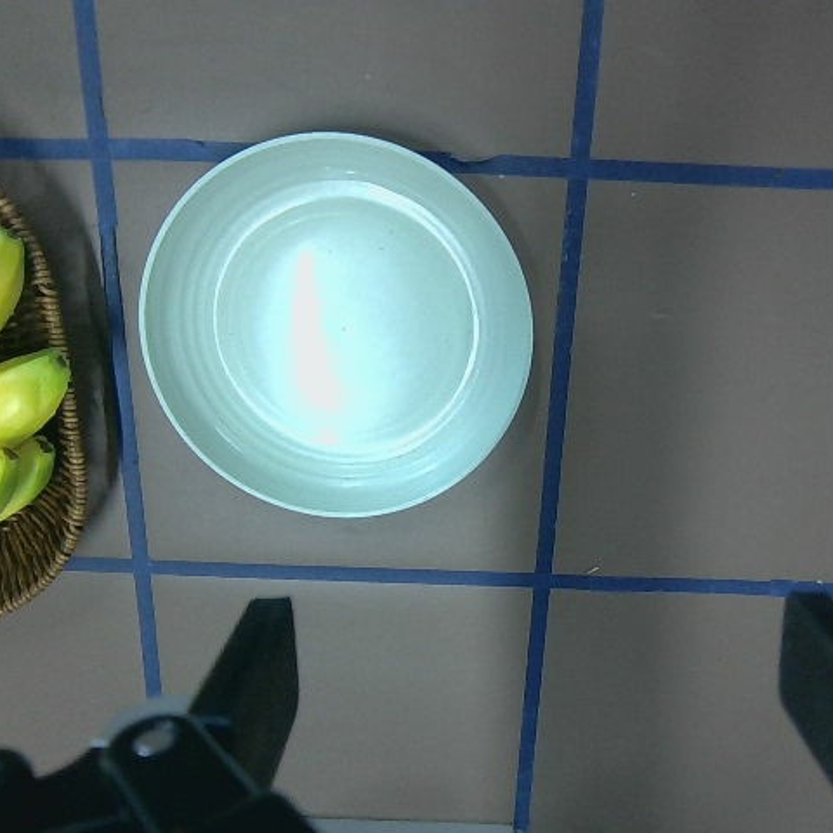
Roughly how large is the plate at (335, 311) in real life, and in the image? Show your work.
Actual size ~ 19.5 cm
Opposite edges: (139, 325), (531, 325)
Apparent size = 531 - 139 = 392 px
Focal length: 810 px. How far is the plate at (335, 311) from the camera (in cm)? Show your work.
Depth = focal length * actual size / apparent size = 810 * 19.5 / 392 = 40.3 cm
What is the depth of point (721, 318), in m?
0.43
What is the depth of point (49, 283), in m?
0.39
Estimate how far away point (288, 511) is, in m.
0.47
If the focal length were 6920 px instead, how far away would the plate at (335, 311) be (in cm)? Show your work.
Depth = focal length * actual size / apparent size = 6920 * 19.5 / 392 = 344.2 cm
